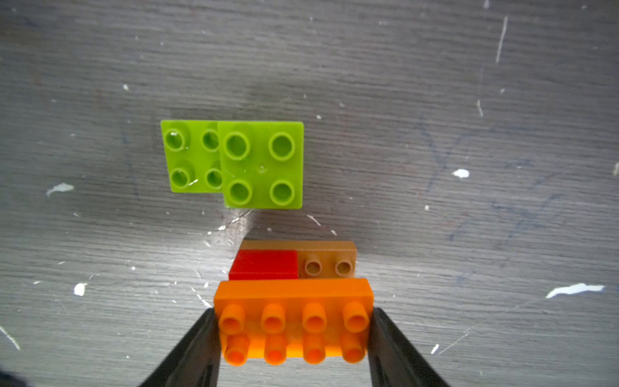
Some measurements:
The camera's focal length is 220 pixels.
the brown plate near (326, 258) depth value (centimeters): 11.1
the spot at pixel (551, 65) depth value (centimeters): 9.3
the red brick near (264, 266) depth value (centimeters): 9.9
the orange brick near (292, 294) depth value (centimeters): 8.2
